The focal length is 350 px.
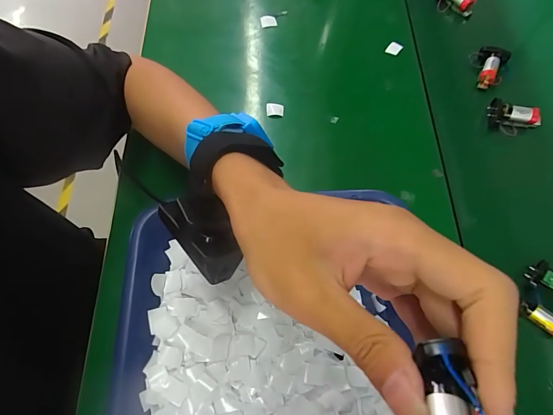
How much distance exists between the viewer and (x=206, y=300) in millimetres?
307

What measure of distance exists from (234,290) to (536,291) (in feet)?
0.851

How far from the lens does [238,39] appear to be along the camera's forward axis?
0.445 meters

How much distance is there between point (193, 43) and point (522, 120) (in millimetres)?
396

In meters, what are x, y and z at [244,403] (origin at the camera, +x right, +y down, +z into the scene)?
(-0.026, 0.155, 0.279)

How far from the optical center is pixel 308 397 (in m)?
0.276

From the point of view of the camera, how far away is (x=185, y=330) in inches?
11.63

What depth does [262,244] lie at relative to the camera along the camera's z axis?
160mm

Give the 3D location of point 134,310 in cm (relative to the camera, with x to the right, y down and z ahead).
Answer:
(-11.8, 8.6, 29.4)

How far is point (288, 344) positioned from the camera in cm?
29.4

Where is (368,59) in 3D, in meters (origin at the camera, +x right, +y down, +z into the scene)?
(0.113, -0.181, 0.434)

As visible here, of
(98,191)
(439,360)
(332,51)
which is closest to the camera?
(439,360)

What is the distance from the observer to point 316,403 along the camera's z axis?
275 millimetres

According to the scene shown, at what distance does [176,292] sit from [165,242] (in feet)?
0.162

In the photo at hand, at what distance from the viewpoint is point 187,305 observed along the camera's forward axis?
306 mm

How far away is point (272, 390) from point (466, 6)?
1.648 ft

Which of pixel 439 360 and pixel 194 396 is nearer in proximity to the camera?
pixel 439 360

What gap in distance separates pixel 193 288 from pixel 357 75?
30.3cm

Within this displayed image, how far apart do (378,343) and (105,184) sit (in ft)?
1.532

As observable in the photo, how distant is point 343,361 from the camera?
0.292 m

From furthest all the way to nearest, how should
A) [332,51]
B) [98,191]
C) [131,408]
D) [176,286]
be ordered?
[98,191] > [332,51] > [176,286] > [131,408]

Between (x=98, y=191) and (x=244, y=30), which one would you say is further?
(x=98, y=191)
